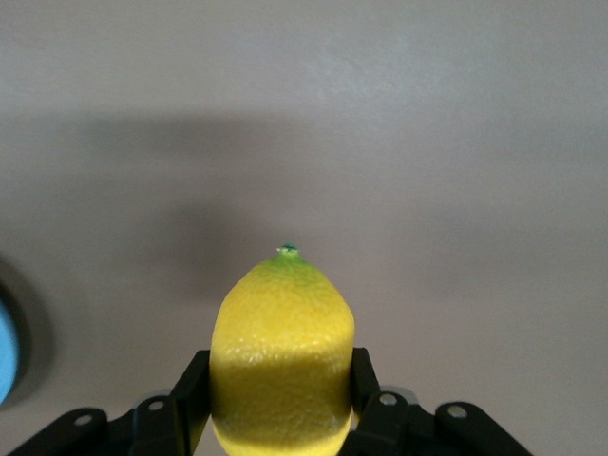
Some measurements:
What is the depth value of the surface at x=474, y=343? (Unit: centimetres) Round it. 36 centimetres
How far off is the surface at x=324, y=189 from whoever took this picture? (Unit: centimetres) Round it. 31 centimetres
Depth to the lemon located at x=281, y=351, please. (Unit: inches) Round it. 5 inches
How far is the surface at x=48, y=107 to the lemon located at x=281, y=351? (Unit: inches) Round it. 11 inches
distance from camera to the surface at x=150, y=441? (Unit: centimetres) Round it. 9 centimetres
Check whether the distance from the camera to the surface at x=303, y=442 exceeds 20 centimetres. No
